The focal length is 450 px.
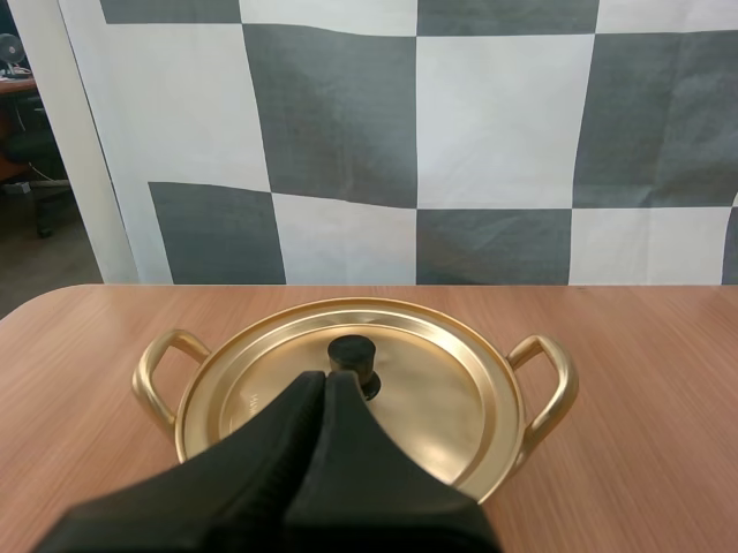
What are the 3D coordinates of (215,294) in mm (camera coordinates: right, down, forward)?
(-163, 19, 451)

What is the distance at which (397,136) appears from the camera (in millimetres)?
426

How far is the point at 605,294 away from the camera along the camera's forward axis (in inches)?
17.31

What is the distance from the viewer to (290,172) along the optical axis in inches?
17.95

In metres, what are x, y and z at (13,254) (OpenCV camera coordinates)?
(-1.853, -0.109, 2.260)

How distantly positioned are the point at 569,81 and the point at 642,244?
0.18 meters

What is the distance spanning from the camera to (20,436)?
0.30m

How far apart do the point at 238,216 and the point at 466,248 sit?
251 mm

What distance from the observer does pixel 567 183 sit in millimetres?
438

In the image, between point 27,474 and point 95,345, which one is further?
point 95,345

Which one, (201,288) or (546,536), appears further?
(201,288)

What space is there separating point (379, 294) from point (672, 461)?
0.27 metres

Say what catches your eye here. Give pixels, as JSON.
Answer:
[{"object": "black knob", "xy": [354, 356]}]

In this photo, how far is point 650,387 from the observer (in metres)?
0.33

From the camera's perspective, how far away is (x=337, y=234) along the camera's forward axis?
18.79 inches

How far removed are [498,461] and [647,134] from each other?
1.226 feet

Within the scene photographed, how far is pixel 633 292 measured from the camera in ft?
1.45

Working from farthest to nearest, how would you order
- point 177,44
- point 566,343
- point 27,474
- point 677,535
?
point 177,44 → point 566,343 → point 27,474 → point 677,535
